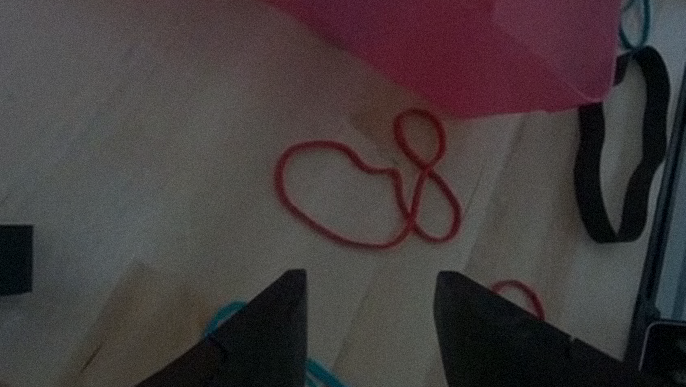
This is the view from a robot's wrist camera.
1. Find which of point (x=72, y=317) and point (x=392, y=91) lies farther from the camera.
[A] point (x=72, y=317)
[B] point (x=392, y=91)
[B] point (x=392, y=91)
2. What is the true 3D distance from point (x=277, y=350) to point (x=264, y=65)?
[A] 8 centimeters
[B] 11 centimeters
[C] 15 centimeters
[C] 15 centimeters
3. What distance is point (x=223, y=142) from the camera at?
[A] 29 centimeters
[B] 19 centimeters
[B] 19 centimeters
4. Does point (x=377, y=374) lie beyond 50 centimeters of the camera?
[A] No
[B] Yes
[A] No
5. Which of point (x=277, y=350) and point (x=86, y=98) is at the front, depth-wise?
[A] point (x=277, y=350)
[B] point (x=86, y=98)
[A] point (x=277, y=350)
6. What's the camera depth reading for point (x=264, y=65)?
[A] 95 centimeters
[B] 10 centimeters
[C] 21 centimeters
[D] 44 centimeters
[C] 21 centimeters
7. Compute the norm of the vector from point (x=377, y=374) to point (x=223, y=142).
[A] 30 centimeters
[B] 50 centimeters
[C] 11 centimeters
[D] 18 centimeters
[C] 11 centimeters
